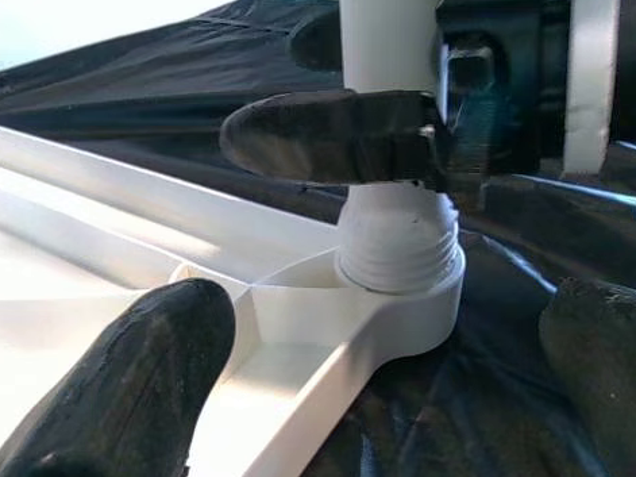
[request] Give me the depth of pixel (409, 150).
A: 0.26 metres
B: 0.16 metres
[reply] B: 0.16 metres
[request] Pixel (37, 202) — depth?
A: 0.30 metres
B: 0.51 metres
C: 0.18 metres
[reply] A: 0.30 metres
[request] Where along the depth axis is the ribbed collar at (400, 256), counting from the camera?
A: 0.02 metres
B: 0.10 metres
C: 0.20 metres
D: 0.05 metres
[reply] C: 0.20 metres
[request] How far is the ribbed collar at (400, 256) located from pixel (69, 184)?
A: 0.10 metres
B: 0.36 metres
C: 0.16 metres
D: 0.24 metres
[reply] D: 0.24 metres
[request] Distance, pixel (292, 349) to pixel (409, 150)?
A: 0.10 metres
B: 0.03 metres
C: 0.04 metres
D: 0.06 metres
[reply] A: 0.10 metres
